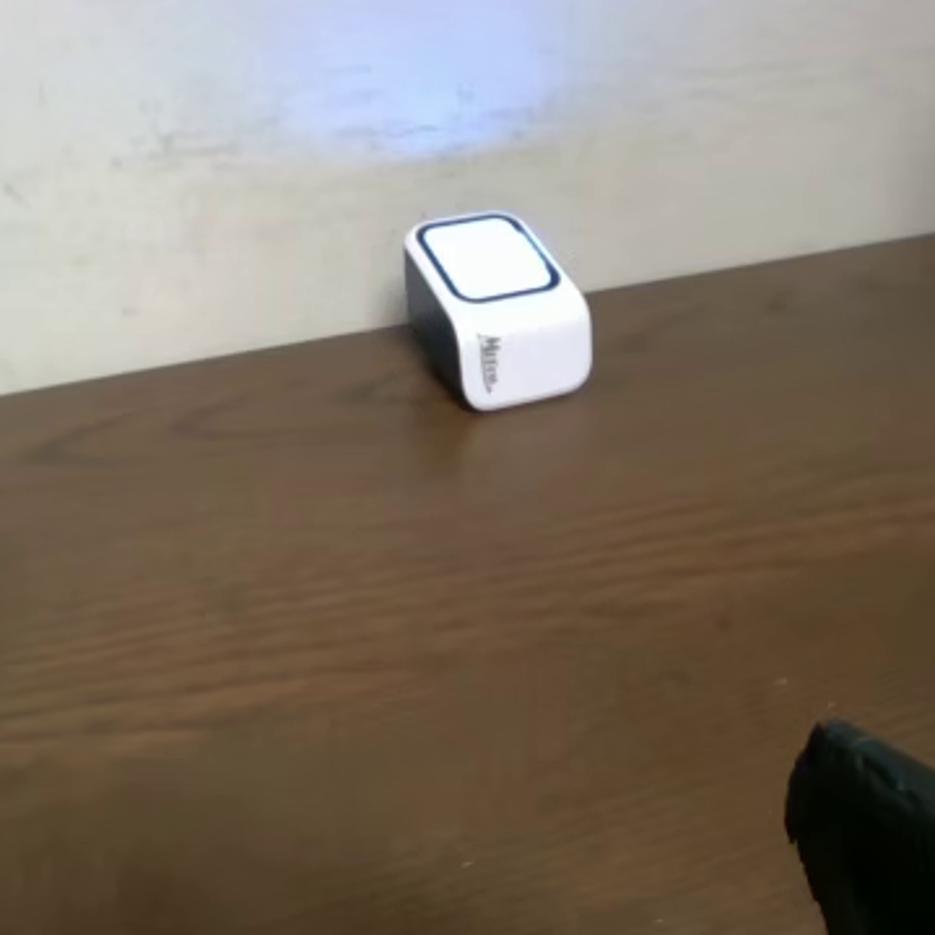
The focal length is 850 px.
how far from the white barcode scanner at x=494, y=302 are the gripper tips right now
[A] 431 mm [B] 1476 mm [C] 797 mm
[A] 431 mm
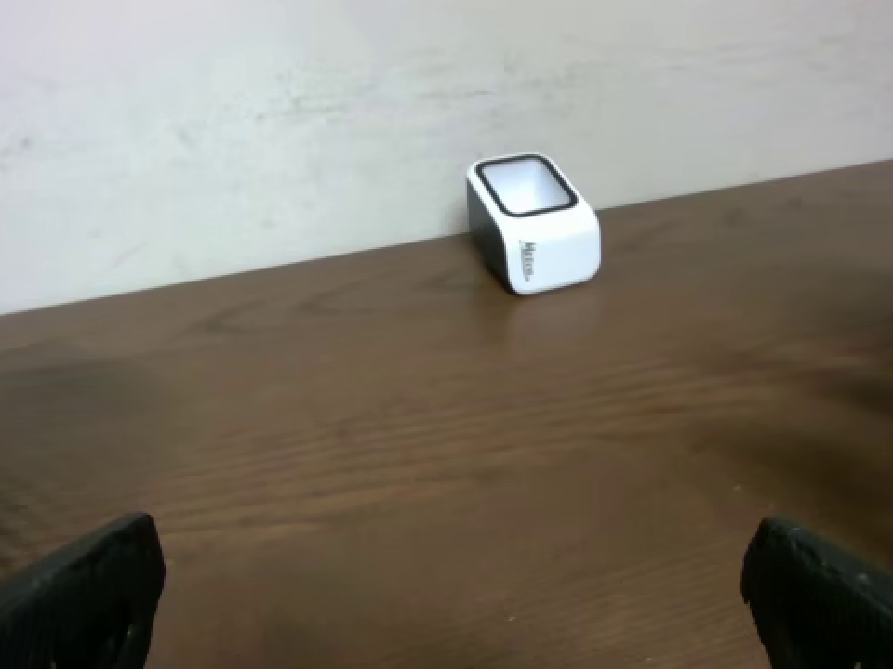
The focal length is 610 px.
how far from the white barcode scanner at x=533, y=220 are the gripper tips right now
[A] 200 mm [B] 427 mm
[B] 427 mm
